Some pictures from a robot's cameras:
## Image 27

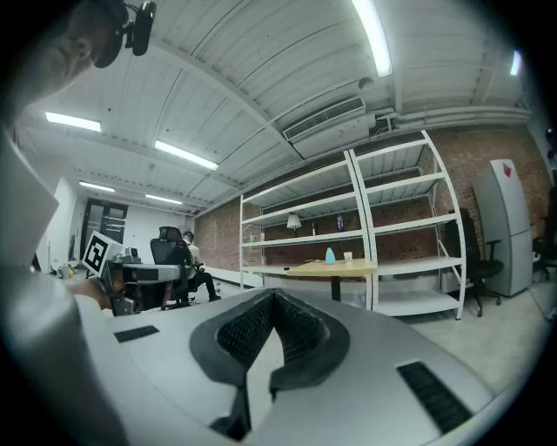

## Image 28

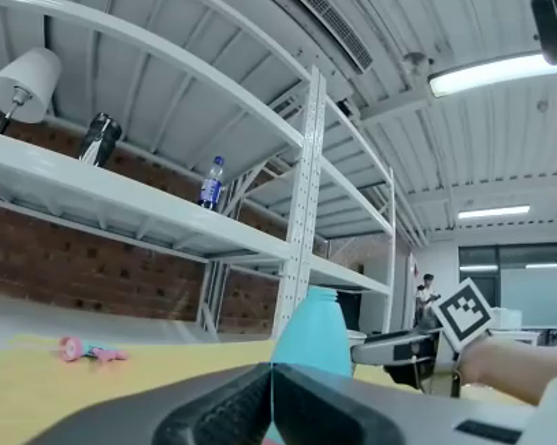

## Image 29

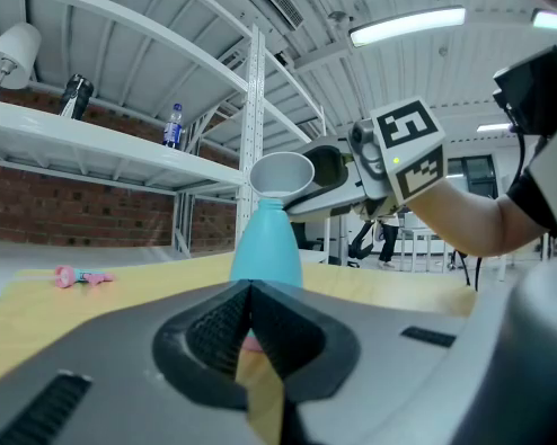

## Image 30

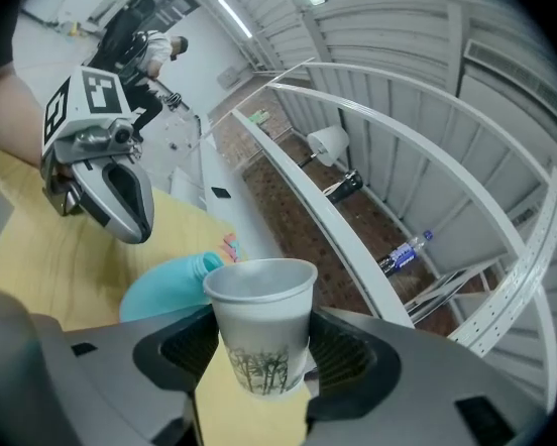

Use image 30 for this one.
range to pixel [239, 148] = 2.18 meters.
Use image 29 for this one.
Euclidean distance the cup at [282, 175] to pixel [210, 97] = 0.75 meters.
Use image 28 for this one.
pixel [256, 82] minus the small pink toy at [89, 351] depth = 0.81 meters.
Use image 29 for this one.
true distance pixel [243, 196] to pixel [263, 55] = 0.83 meters.
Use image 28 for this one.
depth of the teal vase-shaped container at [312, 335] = 0.14 meters.
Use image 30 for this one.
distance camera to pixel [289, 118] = 1.47 meters.
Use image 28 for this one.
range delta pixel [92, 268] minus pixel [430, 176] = -2.01 meters.
